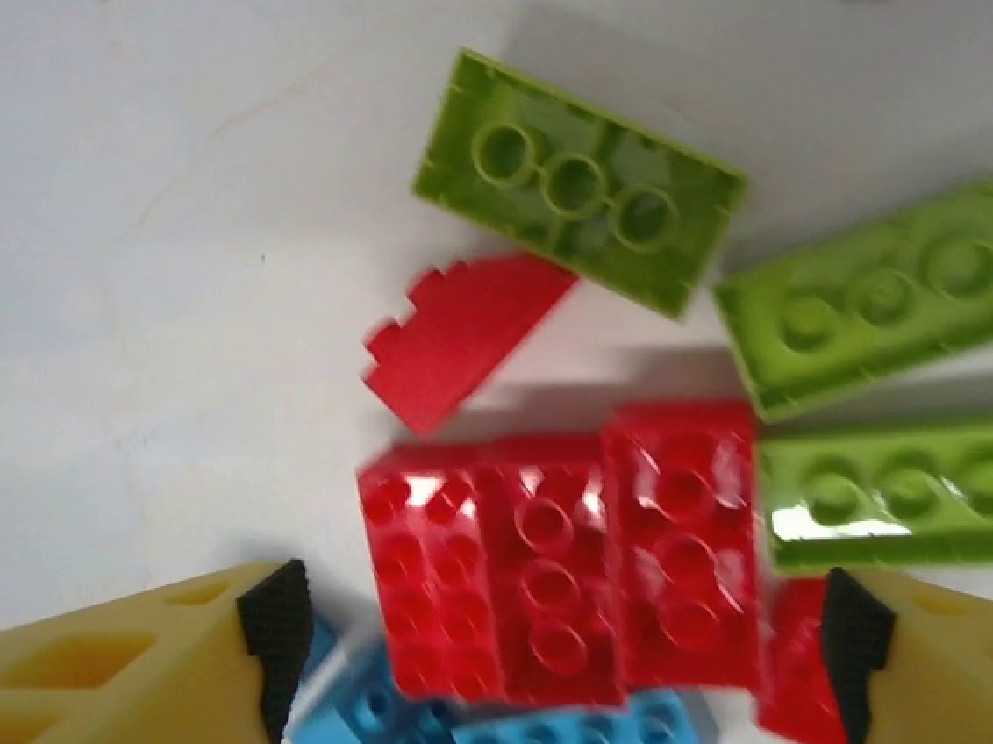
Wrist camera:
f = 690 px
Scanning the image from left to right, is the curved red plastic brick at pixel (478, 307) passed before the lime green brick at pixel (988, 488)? yes
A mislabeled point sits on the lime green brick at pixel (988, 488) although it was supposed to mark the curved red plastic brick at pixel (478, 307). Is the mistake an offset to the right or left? right
